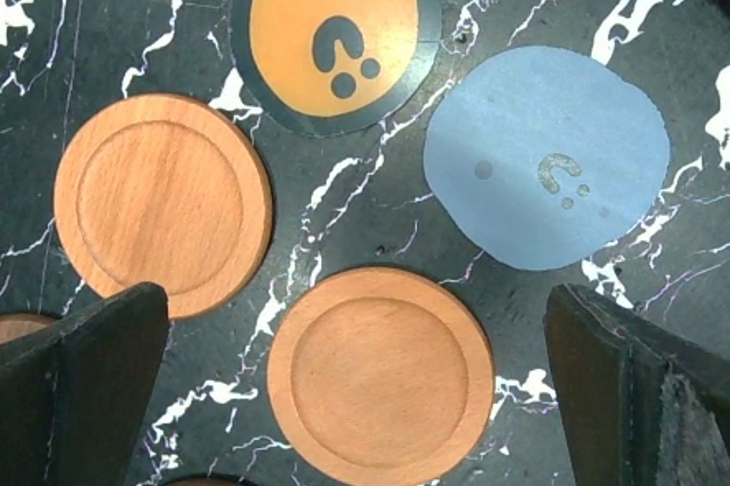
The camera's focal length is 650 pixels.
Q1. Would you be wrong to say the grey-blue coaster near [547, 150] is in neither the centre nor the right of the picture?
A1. Yes.

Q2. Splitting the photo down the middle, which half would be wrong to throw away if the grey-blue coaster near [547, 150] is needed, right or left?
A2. Right.

